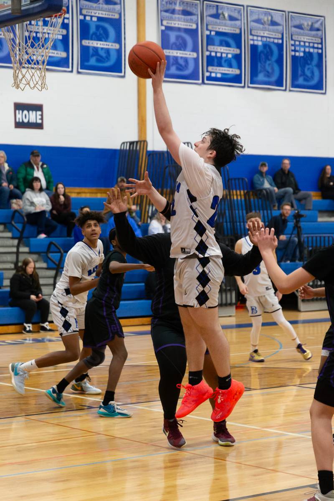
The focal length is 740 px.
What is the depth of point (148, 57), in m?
4.55
